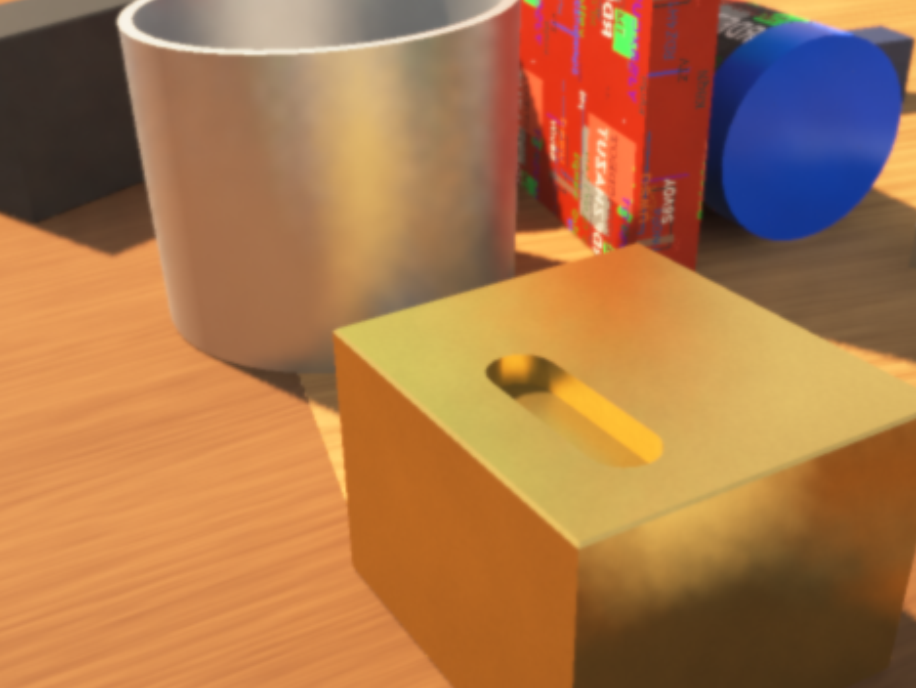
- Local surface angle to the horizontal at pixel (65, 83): 90°
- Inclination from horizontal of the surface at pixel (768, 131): 90°
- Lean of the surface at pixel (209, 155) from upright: 1°
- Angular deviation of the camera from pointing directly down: 62°
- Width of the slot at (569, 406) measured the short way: 1 cm
